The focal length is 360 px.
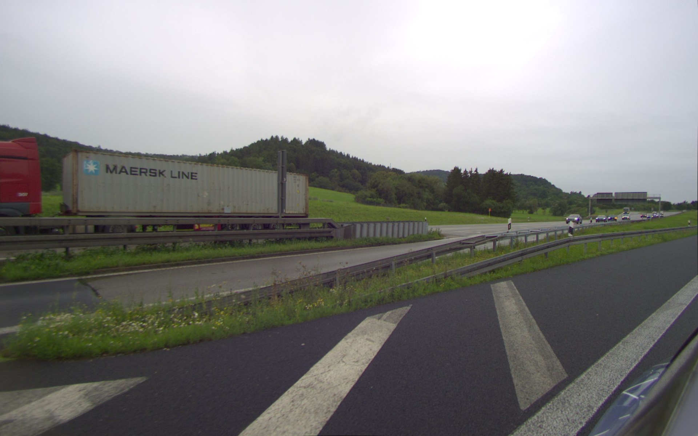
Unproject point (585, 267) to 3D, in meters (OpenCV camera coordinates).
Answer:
(6.87, 1.48, 10.26)

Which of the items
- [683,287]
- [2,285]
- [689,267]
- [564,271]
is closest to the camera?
[2,285]

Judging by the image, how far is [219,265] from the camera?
32.3 ft

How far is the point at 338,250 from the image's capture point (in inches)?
550

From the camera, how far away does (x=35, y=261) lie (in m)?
8.20

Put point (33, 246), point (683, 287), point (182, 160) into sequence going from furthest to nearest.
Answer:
point (182, 160) → point (33, 246) → point (683, 287)

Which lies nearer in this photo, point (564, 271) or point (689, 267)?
point (564, 271)

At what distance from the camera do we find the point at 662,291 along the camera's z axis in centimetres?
721

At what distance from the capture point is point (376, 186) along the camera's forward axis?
7949cm

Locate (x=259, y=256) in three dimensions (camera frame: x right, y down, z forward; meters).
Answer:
(-2.83, 1.38, 12.02)

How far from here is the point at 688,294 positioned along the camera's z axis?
22.6 feet

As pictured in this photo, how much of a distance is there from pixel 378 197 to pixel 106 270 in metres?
60.9

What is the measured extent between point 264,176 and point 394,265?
1364 centimetres

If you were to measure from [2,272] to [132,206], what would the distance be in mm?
8329

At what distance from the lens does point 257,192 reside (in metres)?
20.4

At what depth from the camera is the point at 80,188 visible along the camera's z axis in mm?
15875

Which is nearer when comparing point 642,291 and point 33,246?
point 642,291

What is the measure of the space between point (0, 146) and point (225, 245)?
9.05 meters

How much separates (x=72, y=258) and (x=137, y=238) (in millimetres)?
1538

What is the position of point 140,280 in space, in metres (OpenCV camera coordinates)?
(-4.42, 1.39, 7.81)

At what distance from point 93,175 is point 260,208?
8.00 meters

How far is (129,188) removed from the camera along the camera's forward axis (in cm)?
1585
